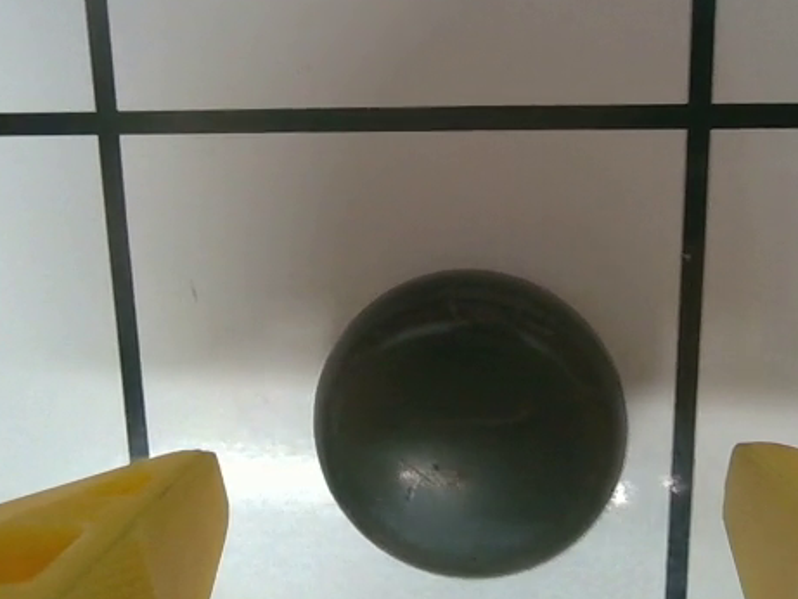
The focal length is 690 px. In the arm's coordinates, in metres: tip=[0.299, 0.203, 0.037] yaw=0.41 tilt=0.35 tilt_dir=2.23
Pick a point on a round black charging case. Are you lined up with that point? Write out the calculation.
Round black charging case: pixel (471, 418)
Spot straight below the gripper: (479, 448)
Offset right in the picture: about -0.001 m
Offset up in the picture: about 0.005 m
Picture right, in the arm's axes = (cos(yaw), sin(yaw)) = (cos(0.41), sin(0.41)) = (0.917, 0.399)
Picture up, in the arm's axes = (-sin(yaw), cos(yaw)) = (-0.399, 0.917)
Move = offset right * picture right + offset up * picture up = -0.001 * (0.917, 0.399) + 0.005 * (-0.399, 0.917) = (-0.003, 0.004) m
New position = tip + move = (0.299, 0.203) + (-0.003, 0.004) = (0.296, 0.207) m
Distance to move = sqrt((-0.003)^2 + 0.004^2) = 0.005 m
Lined up (within 0.02 m)? 0.005 < 0.02, so yes
